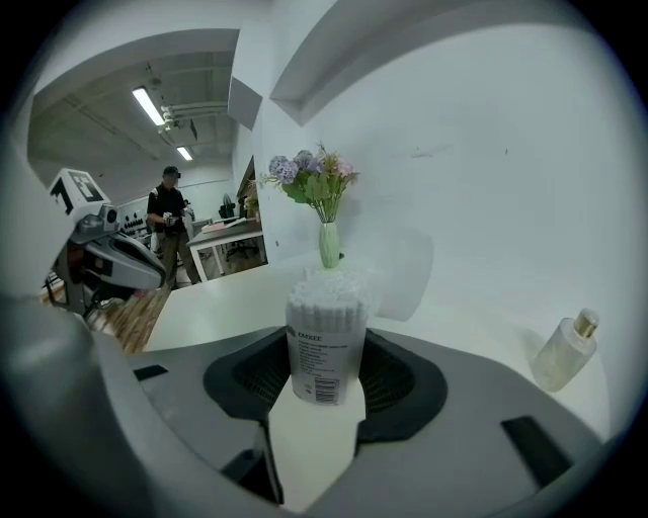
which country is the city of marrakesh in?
morocco
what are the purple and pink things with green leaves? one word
flowers
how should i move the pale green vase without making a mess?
hold it firmly around the body and keep it upright so it doesn't tip over.
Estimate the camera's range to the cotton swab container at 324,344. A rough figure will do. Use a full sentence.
The distance from the camera to the cotton swab container at 324,344 comes out to 69 mm.
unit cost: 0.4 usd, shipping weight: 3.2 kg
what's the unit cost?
the unit cost is 0.4 usd.
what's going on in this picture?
a gripper is holding a clear tub of white cotton swabs over a white table, with a vase of flowers, a small bottle and a person standing in the background.
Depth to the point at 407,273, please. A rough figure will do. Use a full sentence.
The distance from the camera to the point at 407,273 comes out to 364 mm.
